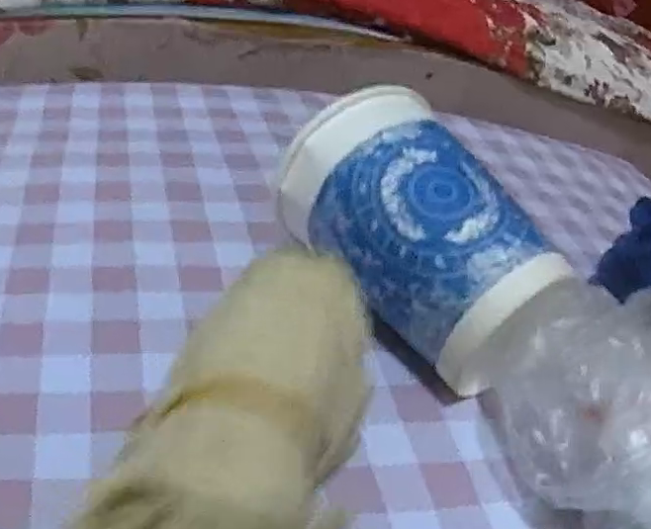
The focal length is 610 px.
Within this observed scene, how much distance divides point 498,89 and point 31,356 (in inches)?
16.77

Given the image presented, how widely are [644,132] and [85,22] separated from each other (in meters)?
0.50

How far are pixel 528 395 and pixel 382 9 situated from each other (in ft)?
1.17

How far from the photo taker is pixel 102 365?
0.16 m

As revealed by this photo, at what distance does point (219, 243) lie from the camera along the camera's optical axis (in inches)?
8.57

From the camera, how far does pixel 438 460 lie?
15.9 centimetres

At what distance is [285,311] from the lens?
119 millimetres

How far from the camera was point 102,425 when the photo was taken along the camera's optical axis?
141 mm

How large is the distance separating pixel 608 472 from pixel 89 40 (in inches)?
14.90

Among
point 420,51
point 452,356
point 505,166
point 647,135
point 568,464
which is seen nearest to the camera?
point 568,464

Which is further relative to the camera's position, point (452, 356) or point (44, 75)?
point (44, 75)

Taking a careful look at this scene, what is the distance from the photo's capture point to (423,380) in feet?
0.60

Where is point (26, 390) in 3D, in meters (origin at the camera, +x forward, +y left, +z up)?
(0.144, 0.079, -0.031)

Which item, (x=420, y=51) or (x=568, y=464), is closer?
(x=568, y=464)

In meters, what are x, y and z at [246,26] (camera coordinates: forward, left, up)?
(0.396, 0.045, 0.167)

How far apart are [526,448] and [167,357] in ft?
0.34

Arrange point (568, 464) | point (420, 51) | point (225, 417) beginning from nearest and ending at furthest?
point (225, 417) → point (568, 464) → point (420, 51)

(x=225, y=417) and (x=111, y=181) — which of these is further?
(x=111, y=181)

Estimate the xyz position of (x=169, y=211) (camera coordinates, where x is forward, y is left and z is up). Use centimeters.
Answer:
(22.9, 5.9, 2.2)

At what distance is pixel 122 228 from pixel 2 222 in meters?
0.05

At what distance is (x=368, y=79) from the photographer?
0.44m

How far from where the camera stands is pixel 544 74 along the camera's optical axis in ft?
1.56

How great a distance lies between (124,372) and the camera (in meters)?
0.16
